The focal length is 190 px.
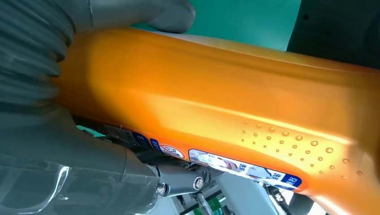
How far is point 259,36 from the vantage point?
0.39 m

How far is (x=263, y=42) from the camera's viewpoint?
40.8 cm

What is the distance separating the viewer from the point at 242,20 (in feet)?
1.14
